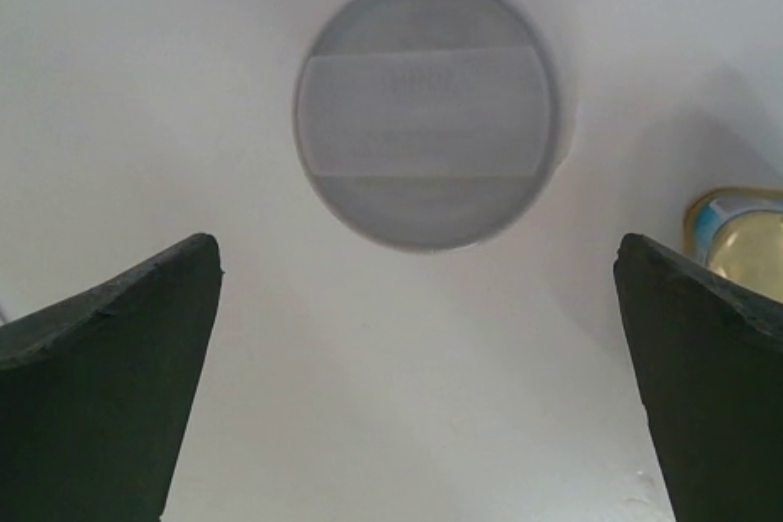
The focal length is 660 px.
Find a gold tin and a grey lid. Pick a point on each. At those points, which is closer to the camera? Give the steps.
Gold tin: pixel (773, 240), depth ≈ 20.0 cm
Grey lid: pixel (425, 118), depth ≈ 15.2 cm
Depths: 15.2 < 20.0
Closer: grey lid
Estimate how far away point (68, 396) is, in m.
0.084
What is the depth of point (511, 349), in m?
0.275
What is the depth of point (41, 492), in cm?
7.8
